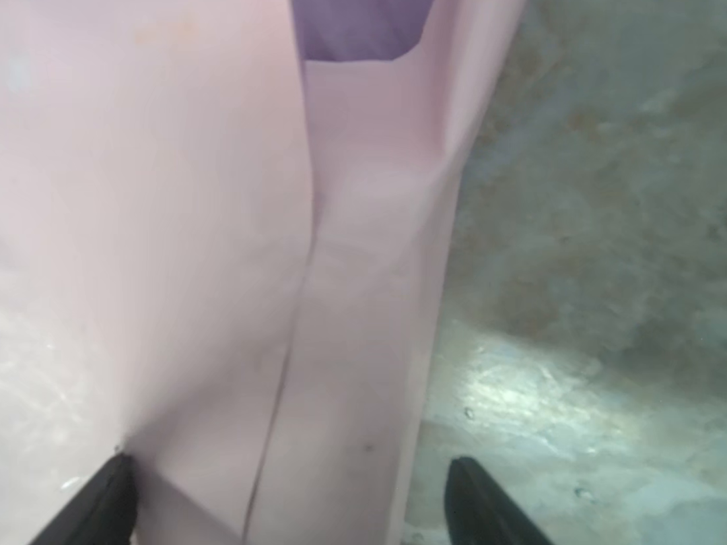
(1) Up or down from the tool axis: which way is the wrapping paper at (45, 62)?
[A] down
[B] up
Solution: [B] up
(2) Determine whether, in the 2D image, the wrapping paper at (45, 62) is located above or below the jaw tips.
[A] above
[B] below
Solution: [A] above
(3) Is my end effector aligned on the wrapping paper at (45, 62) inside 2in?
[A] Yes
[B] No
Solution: [B] No
